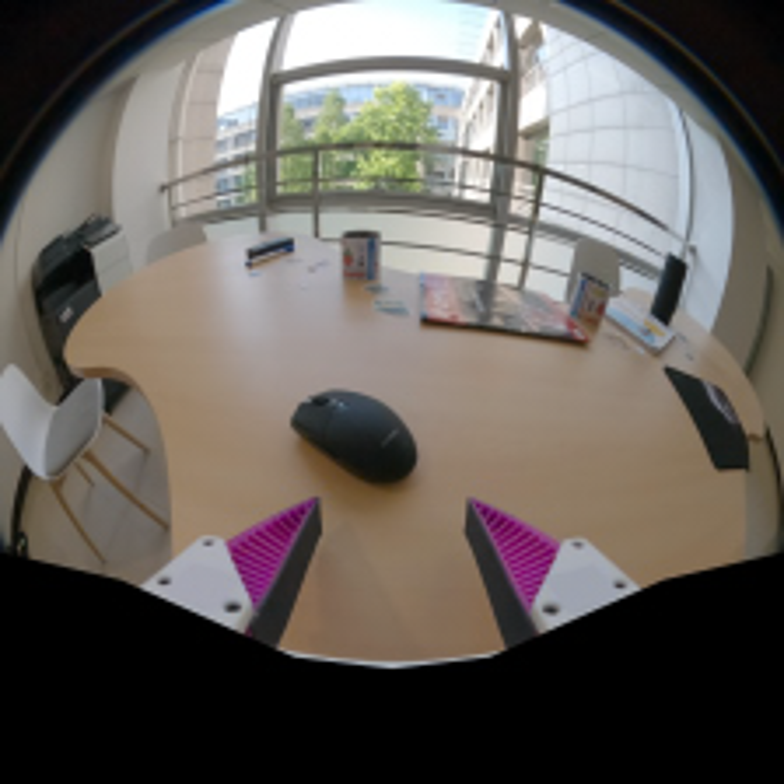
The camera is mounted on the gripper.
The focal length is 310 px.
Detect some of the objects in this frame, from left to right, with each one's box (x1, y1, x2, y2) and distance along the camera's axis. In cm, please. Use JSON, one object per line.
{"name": "white chair", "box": [147, 224, 206, 262], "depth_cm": 109.7}
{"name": "black computer mouse", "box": [290, 388, 416, 483], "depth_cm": 22.0}
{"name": "white mug", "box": [340, 231, 382, 280], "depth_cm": 49.2}
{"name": "white chair", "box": [567, 238, 620, 301], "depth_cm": 115.9}
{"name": "white mug", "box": [570, 273, 609, 322], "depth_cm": 44.6}

